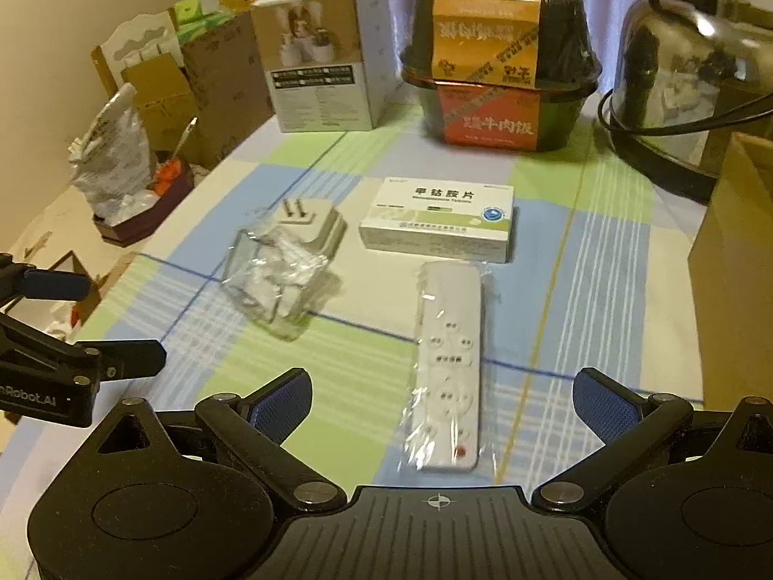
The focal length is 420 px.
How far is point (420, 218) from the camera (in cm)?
34.2
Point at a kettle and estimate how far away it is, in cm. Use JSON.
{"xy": [709, 65], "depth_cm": 29.8}
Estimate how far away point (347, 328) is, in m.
0.303
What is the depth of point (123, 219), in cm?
80.0
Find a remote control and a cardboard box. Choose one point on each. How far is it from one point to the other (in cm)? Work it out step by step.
Remote control: pixel (443, 441), depth ≈ 23.1 cm
Cardboard box: pixel (325, 34), depth ≈ 40.4 cm
Gap across the image ≈ 38.2 cm
Depth gap = 40.4 - 23.1 = 17.3 cm
Total distance = sqrt(gap across the image^2 + depth gap^2) = sqrt(38.2^2 + 17.3^2) = 41.9 cm
